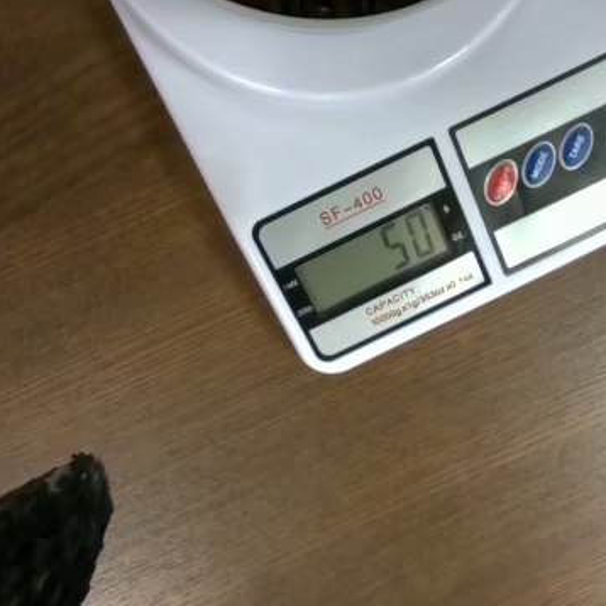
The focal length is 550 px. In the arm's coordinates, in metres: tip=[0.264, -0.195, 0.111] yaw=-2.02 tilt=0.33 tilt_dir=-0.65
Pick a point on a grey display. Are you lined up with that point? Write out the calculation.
Grey display: pixel (400, 244)
Going straight down, the gripper lands at: (354, 358)
Error right in the picture: about 0.016 m
Error up in the picture: about 0.041 m
Picture right, in the arm's axes = (cos(yaw), sin(yaw)) = (cos(-2.02), sin(-2.02)) = (-0.434, -0.901)
Picture up, in the arm's axes = (-sin(yaw), cos(yaw)) = (0.901, -0.434)
Move = error right * picture right + error up * picture up = 0.016 * (-0.434, -0.901) + 0.041 * (0.901, -0.434) = (0.030, -0.032) m
Target = tip + move = (0.264, -0.195) + (0.030, -0.032) = (0.294, -0.227) m
Distance to move = sqrt(0.030^2 + (-0.032)^2) = 0.044 m
Lined up (within 0.02 m)? 0.044 >= 0.02, so no
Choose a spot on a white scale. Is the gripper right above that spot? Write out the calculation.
White scale: pixel (430, 143)
Going straight down, the gripper lands at: (354, 358)
Error right in the picture: about 0.024 m
Error up in the picture: about 0.075 m
Picture right, in the arm's axes = (cos(yaw), sin(yaw)) = (cos(-2.02), sin(-2.02)) = (-0.434, -0.901)
Picture up, in the arm's axes = (-sin(yaw), cos(yaw)) = (0.901, -0.434)
Move = error right * picture right + error up * picture up = 0.024 * (-0.434, -0.901) + 0.075 * (0.901, -0.434) = (0.057, -0.054) m
Target = tip + move = (0.264, -0.195) + (0.057, -0.054) = (0.321, -0.249) m
Distance to move = sqrt(0.057^2 + (-0.054)^2) = 0.079 m
Lined up (within 0.02 m)? 0.079 >= 0.02, so no
